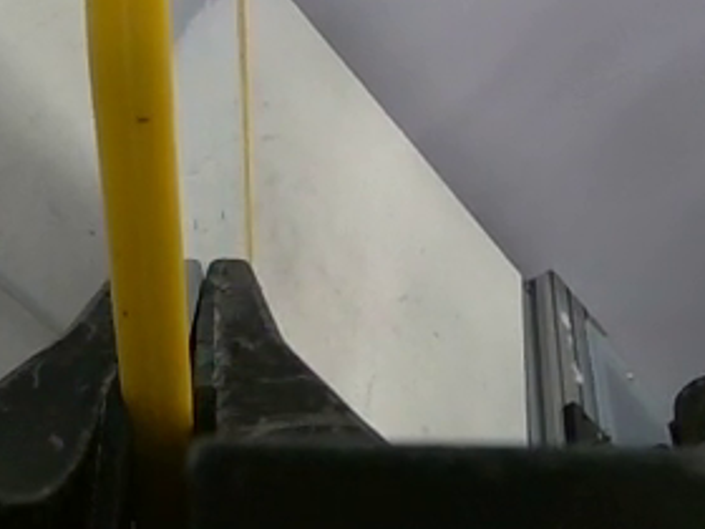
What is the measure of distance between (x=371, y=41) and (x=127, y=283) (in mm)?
828

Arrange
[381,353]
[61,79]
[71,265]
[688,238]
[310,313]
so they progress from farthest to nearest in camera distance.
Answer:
[688,238] → [381,353] → [310,313] → [61,79] → [71,265]

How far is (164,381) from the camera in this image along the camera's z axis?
0.294 feet

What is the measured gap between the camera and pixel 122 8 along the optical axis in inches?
3.04

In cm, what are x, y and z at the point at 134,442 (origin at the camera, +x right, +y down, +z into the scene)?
(-2.0, 1.6, 9.2)

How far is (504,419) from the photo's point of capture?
723 mm

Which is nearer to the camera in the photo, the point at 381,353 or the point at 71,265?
the point at 71,265

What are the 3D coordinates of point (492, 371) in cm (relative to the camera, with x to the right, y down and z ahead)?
(9.9, 7.6, 75.1)

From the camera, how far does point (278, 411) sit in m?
0.088

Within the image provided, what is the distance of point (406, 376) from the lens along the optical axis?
0.628 meters

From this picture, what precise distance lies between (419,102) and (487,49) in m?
0.077

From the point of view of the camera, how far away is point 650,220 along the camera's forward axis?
37.54 inches

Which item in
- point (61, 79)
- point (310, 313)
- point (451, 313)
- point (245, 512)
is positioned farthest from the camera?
point (451, 313)

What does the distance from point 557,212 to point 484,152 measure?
92mm

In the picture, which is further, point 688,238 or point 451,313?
point 688,238

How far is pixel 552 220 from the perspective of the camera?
3.157 ft

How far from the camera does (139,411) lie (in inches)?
3.56

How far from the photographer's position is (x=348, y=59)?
899mm

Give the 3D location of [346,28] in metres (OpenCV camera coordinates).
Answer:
(-0.006, -0.213, 0.885)

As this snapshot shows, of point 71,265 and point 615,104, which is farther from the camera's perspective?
point 615,104

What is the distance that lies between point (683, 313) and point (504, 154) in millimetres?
237

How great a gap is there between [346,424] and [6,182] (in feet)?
1.157

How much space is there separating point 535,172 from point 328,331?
42.3cm
